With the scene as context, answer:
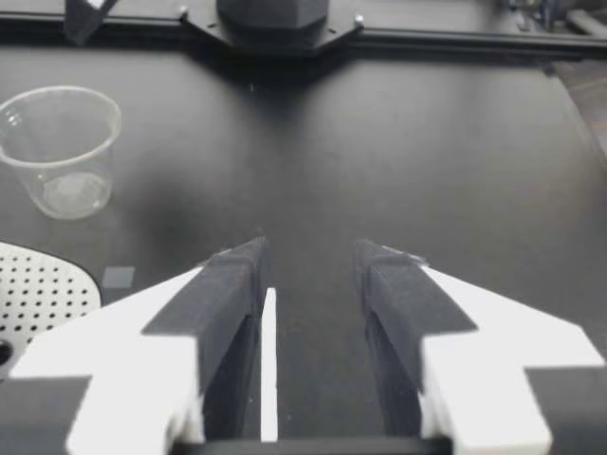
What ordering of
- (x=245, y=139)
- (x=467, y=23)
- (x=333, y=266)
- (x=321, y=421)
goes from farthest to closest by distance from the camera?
1. (x=467, y=23)
2. (x=245, y=139)
3. (x=333, y=266)
4. (x=321, y=421)

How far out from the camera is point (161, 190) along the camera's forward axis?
0.489m

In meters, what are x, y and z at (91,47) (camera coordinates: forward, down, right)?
(0.616, -0.180, -0.235)

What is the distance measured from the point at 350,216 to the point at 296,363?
0.460ft

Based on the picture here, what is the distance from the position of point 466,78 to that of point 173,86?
0.984 feet

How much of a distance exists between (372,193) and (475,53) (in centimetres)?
26.5

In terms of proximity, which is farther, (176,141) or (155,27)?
(155,27)

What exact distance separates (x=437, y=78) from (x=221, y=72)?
0.730 ft

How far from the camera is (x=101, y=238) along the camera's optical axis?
450 mm

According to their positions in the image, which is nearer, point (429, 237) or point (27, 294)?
point (27, 294)

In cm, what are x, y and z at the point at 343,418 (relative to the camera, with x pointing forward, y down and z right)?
(37.3, 12.0, 1.3)

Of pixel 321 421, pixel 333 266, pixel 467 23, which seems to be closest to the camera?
pixel 321 421

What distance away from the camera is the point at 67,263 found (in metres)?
0.402

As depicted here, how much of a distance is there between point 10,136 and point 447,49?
447 millimetres

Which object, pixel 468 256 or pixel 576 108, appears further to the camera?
pixel 576 108

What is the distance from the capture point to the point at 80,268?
40.2 centimetres

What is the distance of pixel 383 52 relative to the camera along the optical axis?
65.6 centimetres

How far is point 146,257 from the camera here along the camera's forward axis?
442 millimetres

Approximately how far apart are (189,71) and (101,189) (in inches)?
7.65

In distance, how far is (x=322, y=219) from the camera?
1.584 ft

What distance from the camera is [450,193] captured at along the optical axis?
1.693ft

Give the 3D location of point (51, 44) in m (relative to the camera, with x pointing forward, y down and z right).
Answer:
(0.614, -0.183, -0.275)

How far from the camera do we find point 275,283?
43.6 centimetres
